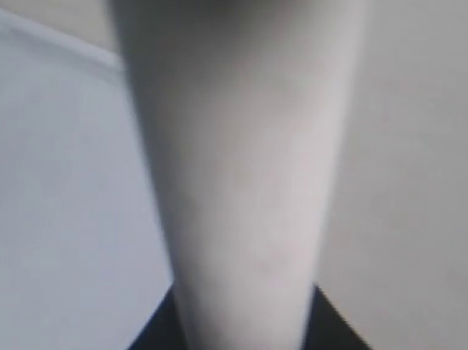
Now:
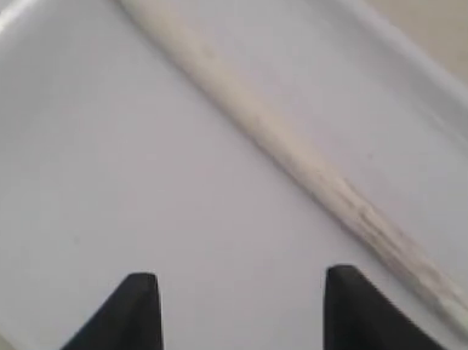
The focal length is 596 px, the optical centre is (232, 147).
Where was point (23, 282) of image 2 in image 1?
out of view
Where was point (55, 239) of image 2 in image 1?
out of view
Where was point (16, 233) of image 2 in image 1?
out of view
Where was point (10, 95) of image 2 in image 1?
out of view
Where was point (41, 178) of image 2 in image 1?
out of view
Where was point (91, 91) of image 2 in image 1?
out of view
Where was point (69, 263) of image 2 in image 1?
out of view
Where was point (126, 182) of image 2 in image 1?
out of view
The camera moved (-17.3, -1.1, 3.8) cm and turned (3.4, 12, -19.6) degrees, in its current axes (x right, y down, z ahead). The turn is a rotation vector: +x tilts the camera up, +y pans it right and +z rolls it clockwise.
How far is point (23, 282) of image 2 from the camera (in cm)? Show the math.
In image 1: out of view, so can't triangulate
Depth ≈ 24.8 cm
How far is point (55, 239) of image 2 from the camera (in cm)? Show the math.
In image 1: out of view, so can't triangulate
Depth ≈ 25.0 cm
